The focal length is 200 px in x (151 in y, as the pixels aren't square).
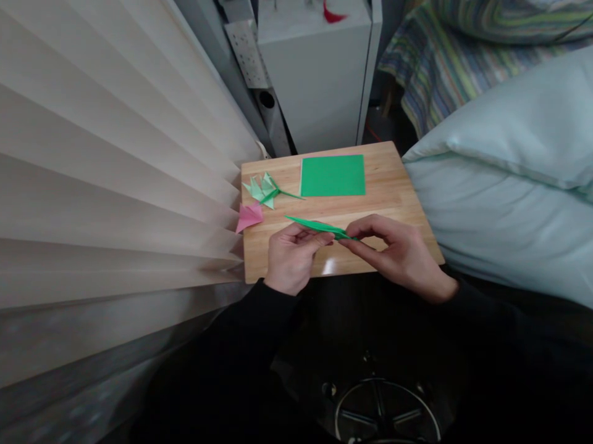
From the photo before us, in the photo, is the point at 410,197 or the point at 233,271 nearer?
the point at 410,197

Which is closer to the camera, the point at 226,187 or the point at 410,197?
the point at 410,197

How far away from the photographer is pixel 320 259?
42.2cm

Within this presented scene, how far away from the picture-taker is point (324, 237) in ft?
0.772

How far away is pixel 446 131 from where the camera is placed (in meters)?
0.339

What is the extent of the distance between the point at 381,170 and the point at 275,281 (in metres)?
0.402

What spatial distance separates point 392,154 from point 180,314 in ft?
1.950

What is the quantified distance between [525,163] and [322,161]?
36.2cm

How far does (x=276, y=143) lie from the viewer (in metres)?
0.826

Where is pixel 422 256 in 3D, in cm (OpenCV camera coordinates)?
(13.3, 4.8, 19.4)

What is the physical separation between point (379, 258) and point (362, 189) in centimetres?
29.0

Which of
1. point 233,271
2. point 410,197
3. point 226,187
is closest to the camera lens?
point 410,197

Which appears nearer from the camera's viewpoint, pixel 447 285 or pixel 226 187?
pixel 447 285

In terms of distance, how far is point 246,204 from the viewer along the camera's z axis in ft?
1.599

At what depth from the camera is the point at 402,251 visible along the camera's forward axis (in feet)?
0.638

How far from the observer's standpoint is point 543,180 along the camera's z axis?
264 millimetres

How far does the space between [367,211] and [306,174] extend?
7.59 inches

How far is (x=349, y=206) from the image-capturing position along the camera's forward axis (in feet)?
1.424

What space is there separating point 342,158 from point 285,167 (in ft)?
0.476

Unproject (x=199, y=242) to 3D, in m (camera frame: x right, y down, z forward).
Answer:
(-0.170, 0.049, 0.363)

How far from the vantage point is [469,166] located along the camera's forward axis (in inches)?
13.68

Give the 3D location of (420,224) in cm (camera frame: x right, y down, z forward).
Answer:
(25.8, 0.7, 38.7)

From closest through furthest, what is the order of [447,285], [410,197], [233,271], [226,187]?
[447,285], [410,197], [226,187], [233,271]
